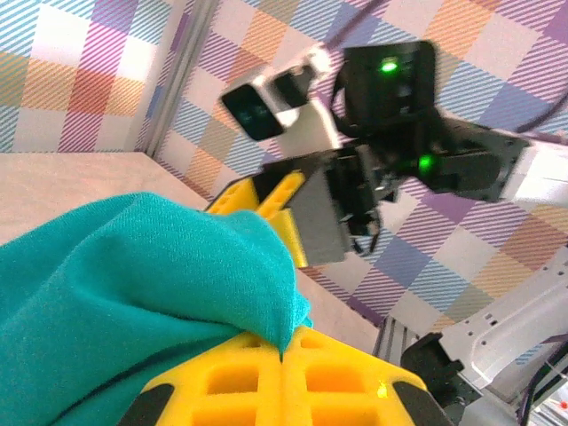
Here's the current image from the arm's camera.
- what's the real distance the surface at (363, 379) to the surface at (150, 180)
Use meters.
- approximately 0.779 m
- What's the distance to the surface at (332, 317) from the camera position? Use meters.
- approximately 0.666 m
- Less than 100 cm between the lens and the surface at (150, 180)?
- yes
